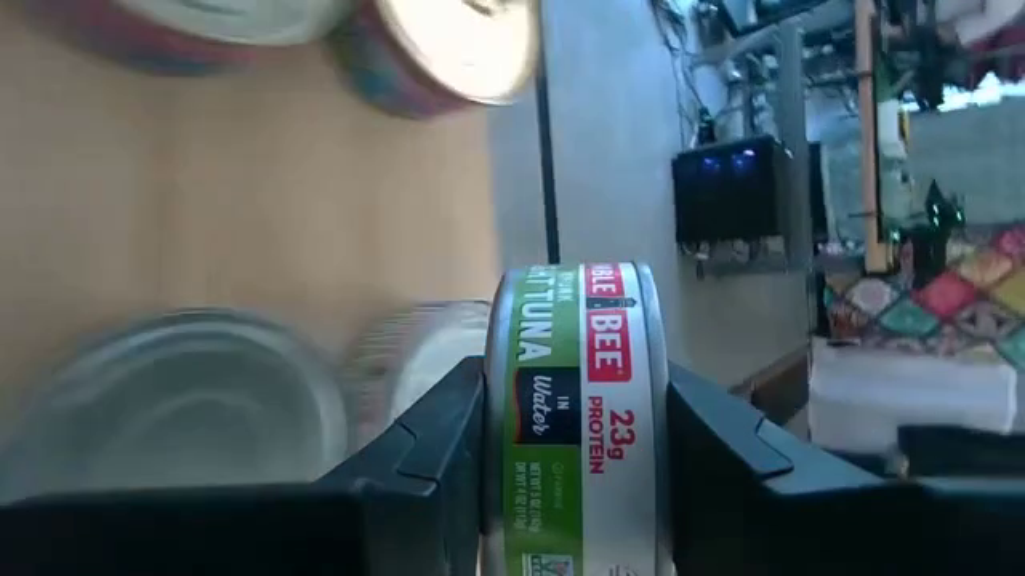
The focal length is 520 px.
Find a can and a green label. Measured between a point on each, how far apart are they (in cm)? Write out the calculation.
Can: at (439, 55), depth ≈ 19.0 cm
Green label: at (542, 498), depth ≈ 8.2 cm
Difference across the image ≈ 12.3 cm
Depth difference = 19.0 - 8.2 = 10.8 cm
Straight-line distance = √(difference across the image² + depth difference²) = √(12.3² + 10.8²) = 16.4 cm
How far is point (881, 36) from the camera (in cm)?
249.7
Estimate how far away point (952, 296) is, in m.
4.043
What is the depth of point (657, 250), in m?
2.549
